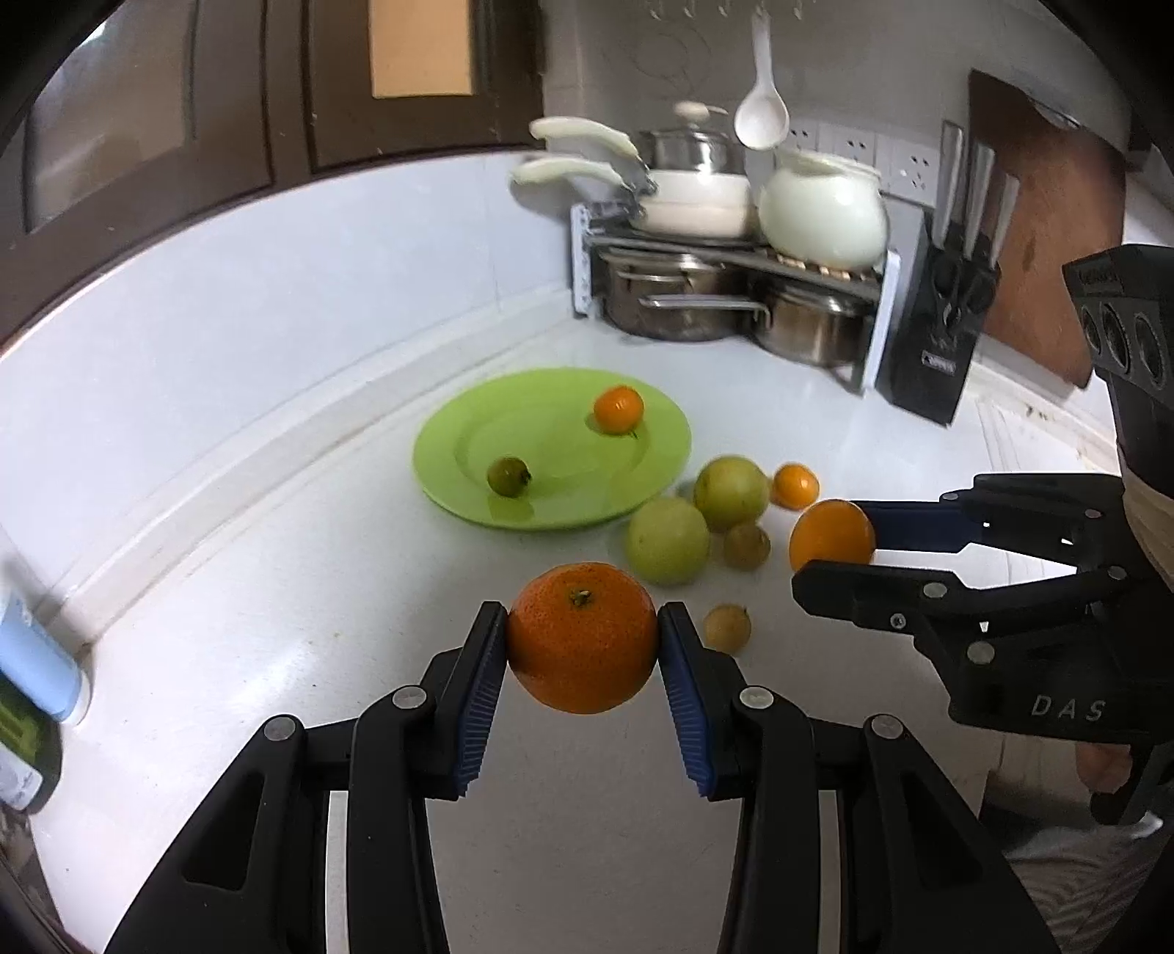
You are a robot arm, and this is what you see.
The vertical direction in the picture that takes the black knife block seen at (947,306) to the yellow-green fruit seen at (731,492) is down.
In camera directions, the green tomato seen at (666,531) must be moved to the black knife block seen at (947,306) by 33.2 cm to the right, 21.5 cm up and 7.9 cm forward.
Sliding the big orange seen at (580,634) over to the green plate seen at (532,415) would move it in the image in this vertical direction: up.
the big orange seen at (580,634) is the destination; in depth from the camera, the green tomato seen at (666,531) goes closer
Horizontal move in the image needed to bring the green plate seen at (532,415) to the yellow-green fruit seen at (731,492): right.
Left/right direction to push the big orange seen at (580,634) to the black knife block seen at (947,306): right.
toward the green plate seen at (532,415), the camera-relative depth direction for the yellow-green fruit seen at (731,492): farther
